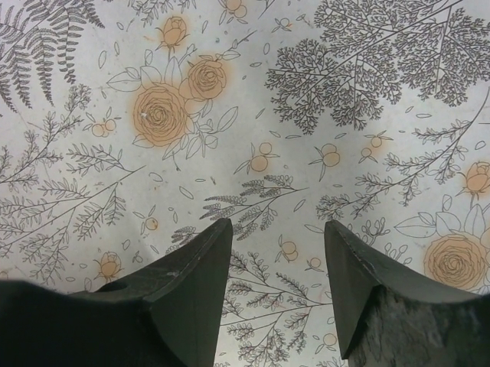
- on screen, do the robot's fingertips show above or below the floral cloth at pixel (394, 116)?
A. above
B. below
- B.
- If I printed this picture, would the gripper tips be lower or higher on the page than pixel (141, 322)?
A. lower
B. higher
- B.
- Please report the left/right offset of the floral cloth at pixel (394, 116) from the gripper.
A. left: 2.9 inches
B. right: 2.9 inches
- B.
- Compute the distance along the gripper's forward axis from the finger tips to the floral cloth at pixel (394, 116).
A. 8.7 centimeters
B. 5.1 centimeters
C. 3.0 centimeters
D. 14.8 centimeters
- A.
